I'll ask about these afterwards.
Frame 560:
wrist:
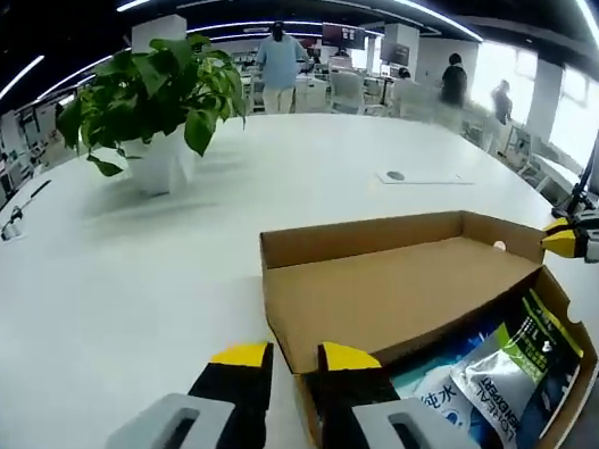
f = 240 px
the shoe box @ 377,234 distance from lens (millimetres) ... 271
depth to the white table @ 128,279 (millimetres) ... 253
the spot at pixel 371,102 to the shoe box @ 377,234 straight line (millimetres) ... 2551
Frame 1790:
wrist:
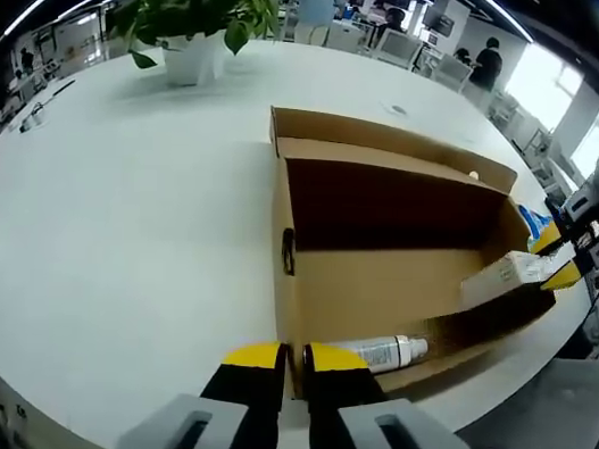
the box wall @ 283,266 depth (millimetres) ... 129
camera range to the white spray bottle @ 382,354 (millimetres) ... 152
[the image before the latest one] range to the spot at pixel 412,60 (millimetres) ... 4228
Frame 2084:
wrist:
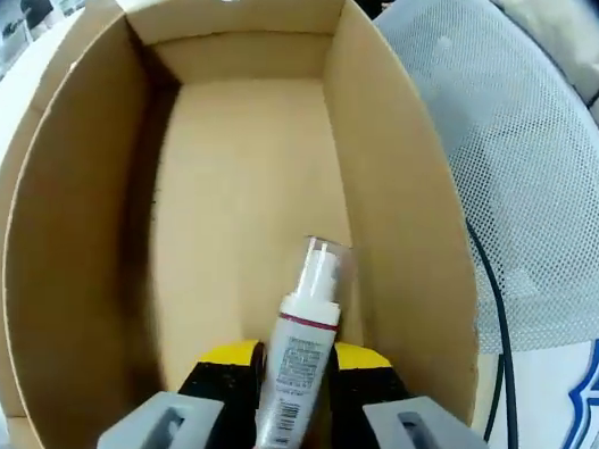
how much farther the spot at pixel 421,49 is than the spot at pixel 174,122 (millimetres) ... 64
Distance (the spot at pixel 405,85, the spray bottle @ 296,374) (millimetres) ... 127
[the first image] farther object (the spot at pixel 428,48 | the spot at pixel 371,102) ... spot at pixel 428,48
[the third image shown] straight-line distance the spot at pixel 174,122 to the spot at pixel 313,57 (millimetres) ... 122
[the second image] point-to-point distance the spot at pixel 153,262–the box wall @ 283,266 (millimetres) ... 147
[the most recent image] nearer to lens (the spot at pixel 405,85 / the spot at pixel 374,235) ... spot at pixel 405,85
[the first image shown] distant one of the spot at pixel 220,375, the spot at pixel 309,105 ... spot at pixel 309,105
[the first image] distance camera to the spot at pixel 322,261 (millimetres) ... 262
